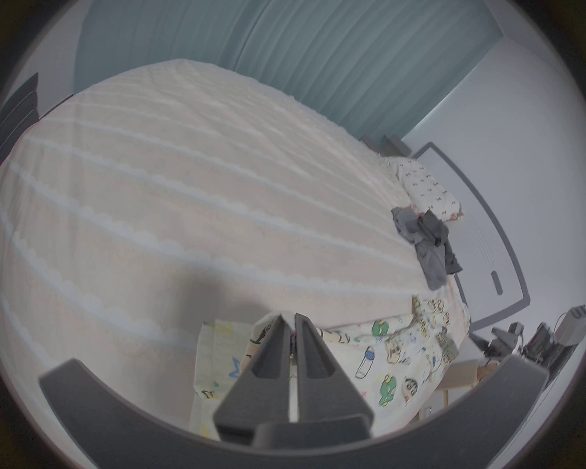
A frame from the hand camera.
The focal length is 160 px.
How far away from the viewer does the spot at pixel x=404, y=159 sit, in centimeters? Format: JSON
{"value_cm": 105.1}

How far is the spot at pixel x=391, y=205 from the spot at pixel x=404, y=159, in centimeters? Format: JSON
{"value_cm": 88.3}

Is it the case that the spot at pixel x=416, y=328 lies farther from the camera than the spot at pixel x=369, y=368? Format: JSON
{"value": true}

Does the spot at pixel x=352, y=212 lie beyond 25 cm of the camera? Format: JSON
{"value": true}

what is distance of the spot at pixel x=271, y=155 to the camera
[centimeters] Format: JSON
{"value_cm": 30.2}

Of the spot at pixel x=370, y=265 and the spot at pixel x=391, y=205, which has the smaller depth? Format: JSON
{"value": "spot at pixel x=370, y=265"}

